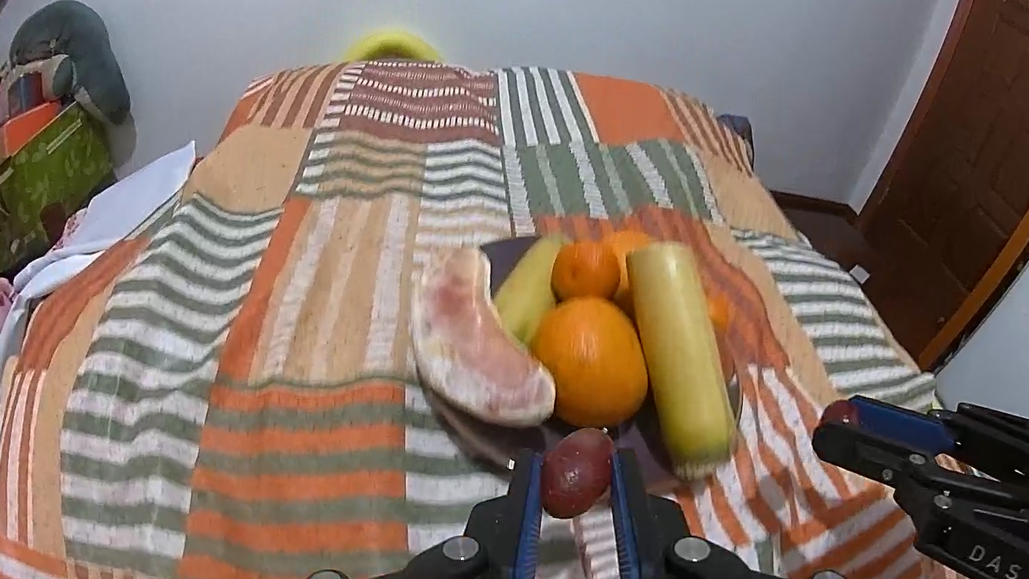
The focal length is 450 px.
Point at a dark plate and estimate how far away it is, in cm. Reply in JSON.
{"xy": [495, 443], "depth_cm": 19.6}
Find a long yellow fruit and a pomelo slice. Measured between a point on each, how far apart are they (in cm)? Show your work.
Long yellow fruit: pixel (678, 340), depth: about 20.5 cm
Pomelo slice: pixel (466, 357), depth: about 19.3 cm
Gap in the image plane: about 9.5 cm
Depth gap = 20.5 - 19.3 = 1.2 cm
Straight-line distance = sqrt(gap in the image plane^2 + depth gap^2) = sqrt(9.5^2 + 1.2^2) = 9.6 cm
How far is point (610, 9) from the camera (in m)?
1.036
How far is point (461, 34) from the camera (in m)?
0.994
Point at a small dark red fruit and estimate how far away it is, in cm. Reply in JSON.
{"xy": [576, 470], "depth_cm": 11.9}
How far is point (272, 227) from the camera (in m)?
0.272
